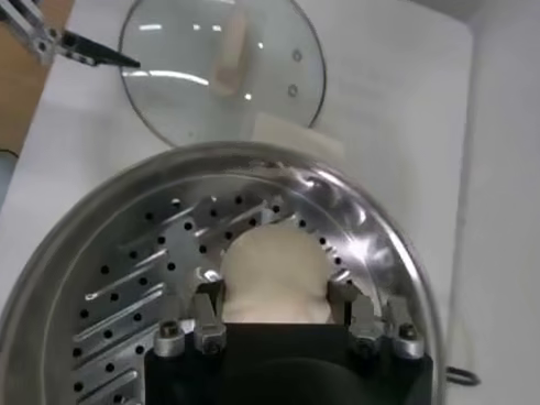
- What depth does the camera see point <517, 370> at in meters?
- ~0.405 m
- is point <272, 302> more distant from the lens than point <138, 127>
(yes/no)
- no
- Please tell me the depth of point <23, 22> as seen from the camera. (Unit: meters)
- ~0.277 m
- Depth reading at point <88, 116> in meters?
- ~0.453 m
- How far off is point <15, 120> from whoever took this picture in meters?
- ~1.141 m
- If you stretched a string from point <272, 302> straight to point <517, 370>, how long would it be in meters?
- ~0.357 m
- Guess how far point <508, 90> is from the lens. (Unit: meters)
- ~0.529 m
